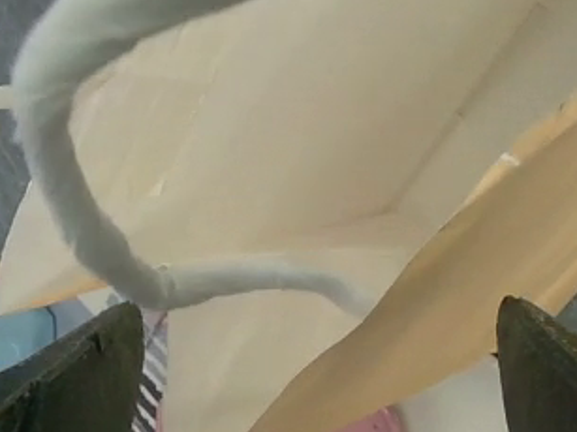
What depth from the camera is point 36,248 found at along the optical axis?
0.184 m

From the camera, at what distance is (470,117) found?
0.392 m

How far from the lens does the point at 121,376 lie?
0.134 meters

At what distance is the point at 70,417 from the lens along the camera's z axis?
108 mm

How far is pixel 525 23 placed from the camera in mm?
374

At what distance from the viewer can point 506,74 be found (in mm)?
381

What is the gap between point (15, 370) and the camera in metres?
0.108

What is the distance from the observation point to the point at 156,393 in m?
0.524

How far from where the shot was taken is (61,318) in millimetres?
574
